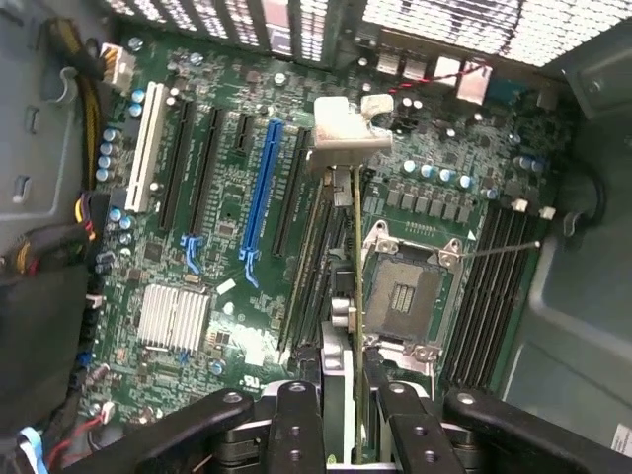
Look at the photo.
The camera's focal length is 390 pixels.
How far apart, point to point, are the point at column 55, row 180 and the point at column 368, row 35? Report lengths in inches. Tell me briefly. About 8 in, straight-line.
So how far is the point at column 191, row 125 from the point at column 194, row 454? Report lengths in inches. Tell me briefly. About 9 in.
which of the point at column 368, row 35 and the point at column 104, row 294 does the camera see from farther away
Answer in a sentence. It's the point at column 104, row 294.
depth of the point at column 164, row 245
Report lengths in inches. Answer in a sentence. It's 11 in away.
